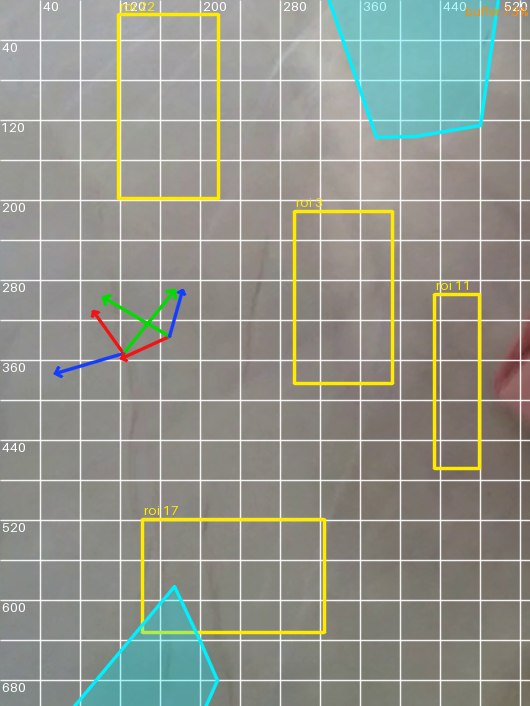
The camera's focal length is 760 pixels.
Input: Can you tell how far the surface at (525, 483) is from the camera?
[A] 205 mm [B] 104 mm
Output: [B] 104 mm
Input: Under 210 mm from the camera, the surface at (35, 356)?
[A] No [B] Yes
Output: [B] Yes
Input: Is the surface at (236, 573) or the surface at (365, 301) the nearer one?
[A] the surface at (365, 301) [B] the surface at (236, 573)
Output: [B] the surface at (236, 573)
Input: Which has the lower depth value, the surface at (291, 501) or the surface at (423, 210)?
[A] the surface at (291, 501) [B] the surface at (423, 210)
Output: [A] the surface at (291, 501)
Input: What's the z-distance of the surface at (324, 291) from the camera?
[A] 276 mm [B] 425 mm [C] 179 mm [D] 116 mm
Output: [D] 116 mm
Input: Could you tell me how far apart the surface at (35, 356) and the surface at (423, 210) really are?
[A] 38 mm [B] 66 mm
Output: [B] 66 mm
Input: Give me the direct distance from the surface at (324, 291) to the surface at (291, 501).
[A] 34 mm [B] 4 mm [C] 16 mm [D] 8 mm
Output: [A] 34 mm
